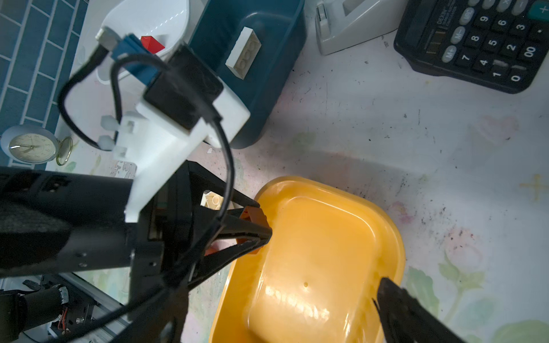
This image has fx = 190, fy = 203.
* **distance, fingertips to the yellow tub near (x=300, y=291):** 18.8 cm
* **distance, fingertips to the black desk calculator near (x=481, y=42):** 31.4 cm
